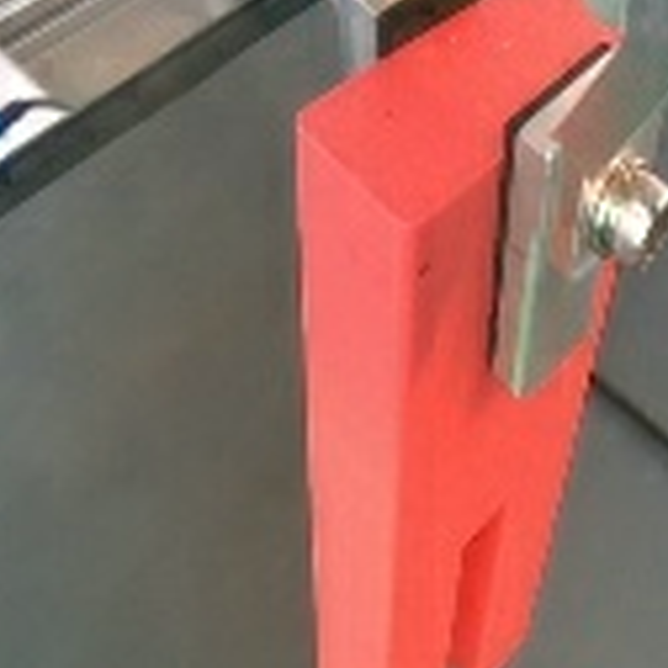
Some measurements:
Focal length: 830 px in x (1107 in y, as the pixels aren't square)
Which is further off, pixel (251, 426) or pixel (501, 60)?
pixel (251, 426)
I'd like the distance from the camera to pixel (39, 82). No need to be exact. Spell it out.
eight hundred five millimetres
For pixel (511, 575) and pixel (161, 612), which is farther from the camera?
pixel (161, 612)
I want to know how far pixel (458, 161) is from the camera. No need to be exact. Spell it out.
one hundred twenty millimetres
Give the depth of pixel (71, 384) relative to the camera. No need to be exact. Spell it out.
three hundred fifty millimetres
